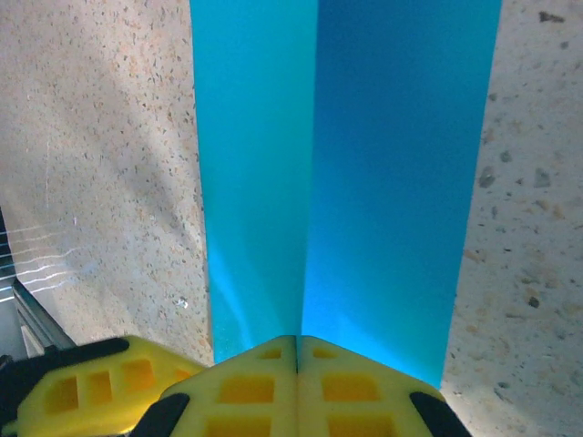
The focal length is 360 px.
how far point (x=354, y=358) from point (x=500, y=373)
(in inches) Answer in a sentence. The direct distance between point (x=354, y=358) and point (x=500, y=373) works out to 1.4 in.
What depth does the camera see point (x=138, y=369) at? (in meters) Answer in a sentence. The camera is separated from point (x=138, y=369) by 0.126 m.
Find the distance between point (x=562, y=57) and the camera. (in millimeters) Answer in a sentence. Point (x=562, y=57) lies at roughly 63 mm from the camera.
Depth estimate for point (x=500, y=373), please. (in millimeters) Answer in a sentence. Point (x=500, y=373) lies at roughly 82 mm from the camera.
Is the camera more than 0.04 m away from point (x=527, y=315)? Yes.
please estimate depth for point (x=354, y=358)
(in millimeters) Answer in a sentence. Along the camera's viewing axis, point (x=354, y=358) is 77 mm out.
